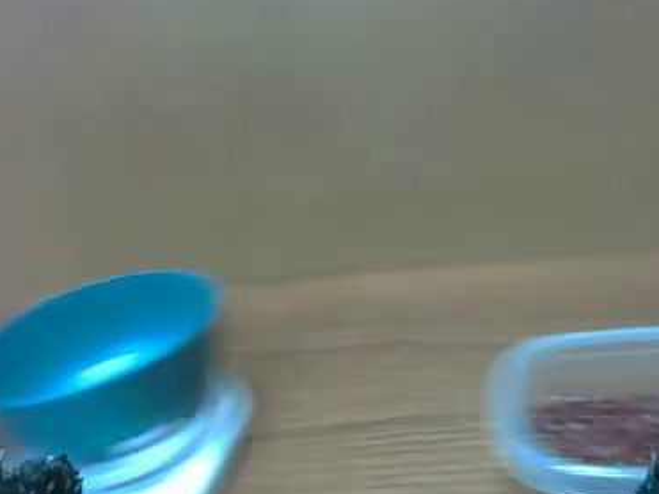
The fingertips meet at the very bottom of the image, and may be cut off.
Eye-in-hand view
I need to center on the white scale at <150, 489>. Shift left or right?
left

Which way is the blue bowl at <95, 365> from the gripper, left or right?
left

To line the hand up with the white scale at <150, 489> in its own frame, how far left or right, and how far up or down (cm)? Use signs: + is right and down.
[-13.0, 19.1]

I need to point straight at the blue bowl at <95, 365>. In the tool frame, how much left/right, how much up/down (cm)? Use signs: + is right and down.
[-21.0, 17.6]

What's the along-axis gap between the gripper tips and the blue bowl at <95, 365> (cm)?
30.8

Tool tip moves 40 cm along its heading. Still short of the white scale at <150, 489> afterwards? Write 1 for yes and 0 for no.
0

